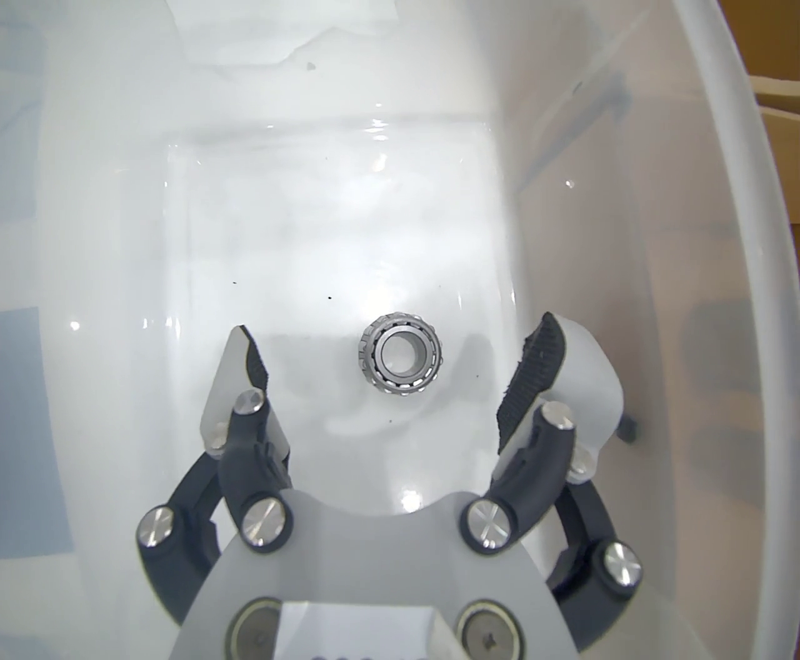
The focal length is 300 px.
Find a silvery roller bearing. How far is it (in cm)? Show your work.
Location: (398, 347)
Endpoints: (400, 312), (400, 394)
Apparent size = 394 - 312 = 82 px
Actual size ~ 3.6 cm
Depth = focal length * actual size / apparent size = 300 * 3.6 / 82 = 13.2 cm
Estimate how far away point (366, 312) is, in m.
0.145
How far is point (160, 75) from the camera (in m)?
0.114
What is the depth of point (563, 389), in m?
0.079
